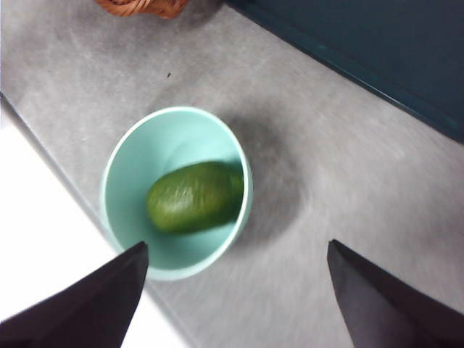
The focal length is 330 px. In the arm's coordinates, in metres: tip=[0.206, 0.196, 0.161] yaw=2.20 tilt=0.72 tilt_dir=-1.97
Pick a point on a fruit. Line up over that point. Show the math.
Fruit: at (196, 197)
Where the gripper would land: (311, 251)
Offset right in the picture ≈ -0.069 m
Offset up in the picture ≈ 0.036 m
Picture right, in the arm's axes = (cos(yaw), sin(yaw)) = (cos(2.20), sin(2.20)) = (-0.589, 0.808)
Picture up, in the arm's axes = (-sin(yaw), cos(yaw)) = (-0.808, -0.589)
Move = offset right × picture right + offset up × picture up = -0.069 × (-0.589, 0.808) + 0.036 × (-0.808, -0.589) = (0.012, -0.077) m
Target = tip + move = (0.206, 0.196) + (0.012, -0.077) = (0.218, 0.119) m
Distance to move = √(0.012² + (-0.077)²) = 0.078 m
Already lined up (within 0.02 m)? 0.078 ≥ 0.02, so no
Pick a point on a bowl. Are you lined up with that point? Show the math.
Bowl: at (127, 163)
Where the gripper would land: (311, 251)
Offset right in the picture ≈ -0.133 m
Offset up in the picture ≈ 0.067 m
Picture right, in the arm's axes = (cos(yaw), sin(yaw)) = (cos(2.20), sin(2.20)) = (-0.589, 0.808)
Picture up, in the arm's axes = (-sin(yaw), cos(yaw)) = (-0.808, -0.589)
Move = offset right × picture right + offset up × picture up = -0.133 × (-0.589, 0.808) + 0.067 × (-0.808, -0.589) = (0.024, -0.147) m
Target = tip + move = (0.206, 0.196) + (0.024, -0.147) = (0.230, 0.049) m
Distance to move = √(0.024² + (-0.147)²) = 0.149 m
Lined up (within 0.02 m)? 0.149 ≥ 0.02, so no
